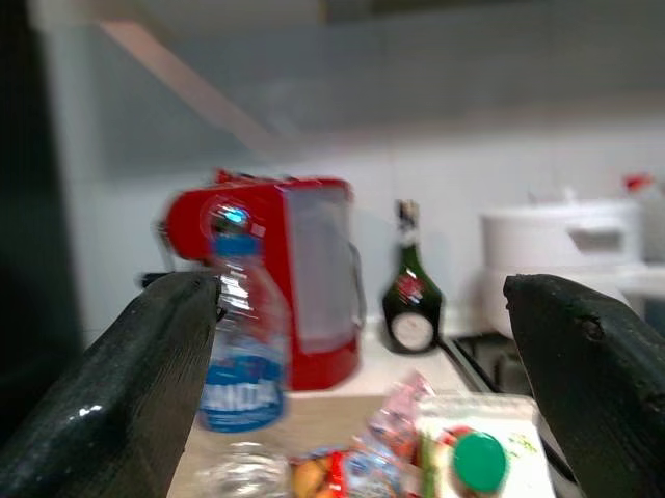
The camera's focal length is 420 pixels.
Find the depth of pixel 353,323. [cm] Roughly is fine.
Around 60 cm
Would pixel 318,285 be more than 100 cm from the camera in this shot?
No
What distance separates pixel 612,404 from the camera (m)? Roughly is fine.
Around 0.06 m
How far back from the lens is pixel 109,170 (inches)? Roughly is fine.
Around 30 in
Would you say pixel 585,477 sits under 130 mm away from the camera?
Yes
